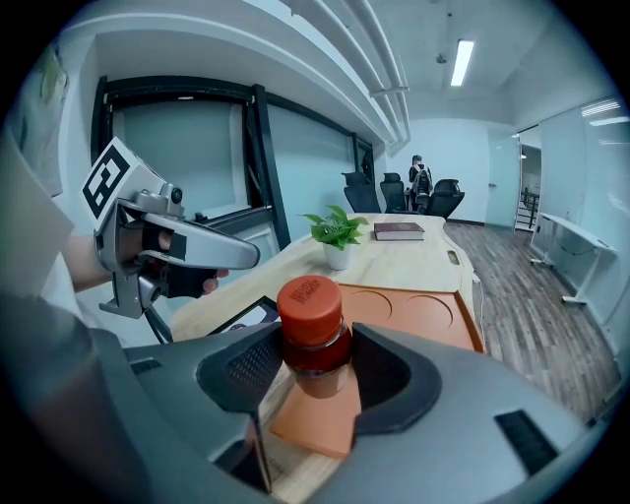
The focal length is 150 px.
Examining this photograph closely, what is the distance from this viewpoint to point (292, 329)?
8.1 cm

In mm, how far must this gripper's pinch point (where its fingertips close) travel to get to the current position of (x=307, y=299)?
33

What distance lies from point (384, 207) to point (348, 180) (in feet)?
4.962

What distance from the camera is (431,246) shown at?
53.4cm

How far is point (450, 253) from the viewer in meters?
0.461

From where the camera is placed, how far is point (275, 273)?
0.528m

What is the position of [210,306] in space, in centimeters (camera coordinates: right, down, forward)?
(-32.6, 17.0, 38.4)

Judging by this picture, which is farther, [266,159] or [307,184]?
[307,184]

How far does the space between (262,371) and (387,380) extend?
0.078 metres

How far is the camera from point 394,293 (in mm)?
252

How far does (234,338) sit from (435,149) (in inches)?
175.82

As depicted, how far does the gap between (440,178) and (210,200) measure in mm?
4296

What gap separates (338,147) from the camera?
5.620 feet

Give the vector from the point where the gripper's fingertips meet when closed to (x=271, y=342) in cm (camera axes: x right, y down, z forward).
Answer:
(-2.4, 1.0, -1.5)

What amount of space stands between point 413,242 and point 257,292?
0.655 m

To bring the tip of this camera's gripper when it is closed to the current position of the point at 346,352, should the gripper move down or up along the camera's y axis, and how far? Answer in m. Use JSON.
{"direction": "down", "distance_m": 0.021}

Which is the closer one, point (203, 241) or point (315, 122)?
point (203, 241)

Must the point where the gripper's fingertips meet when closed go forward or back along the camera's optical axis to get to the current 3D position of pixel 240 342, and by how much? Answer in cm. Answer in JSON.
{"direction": "back", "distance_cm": 3.6}

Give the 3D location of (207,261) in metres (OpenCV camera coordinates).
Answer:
(-0.091, 0.008, 0.108)

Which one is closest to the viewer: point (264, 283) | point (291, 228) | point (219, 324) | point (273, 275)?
point (219, 324)

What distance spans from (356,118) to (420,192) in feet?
6.064

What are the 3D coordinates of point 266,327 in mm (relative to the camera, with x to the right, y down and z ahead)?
(-36, 54, 96)

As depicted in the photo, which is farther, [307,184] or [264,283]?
[307,184]

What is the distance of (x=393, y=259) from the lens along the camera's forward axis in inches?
19.49

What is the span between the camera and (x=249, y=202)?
102.9 centimetres

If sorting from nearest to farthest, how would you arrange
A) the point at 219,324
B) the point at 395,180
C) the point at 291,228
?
1. the point at 219,324
2. the point at 291,228
3. the point at 395,180

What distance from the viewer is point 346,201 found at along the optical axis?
6.774ft
